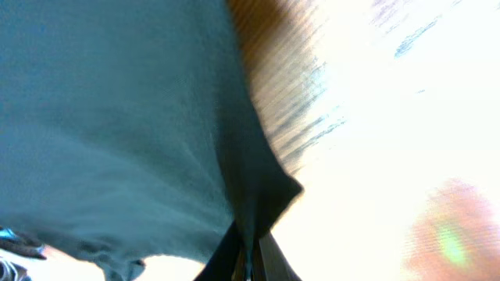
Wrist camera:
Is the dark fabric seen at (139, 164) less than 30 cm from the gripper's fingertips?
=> yes
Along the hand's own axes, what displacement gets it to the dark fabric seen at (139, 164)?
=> 8.3 cm to the left, 2.6 cm down, 9.4 cm forward
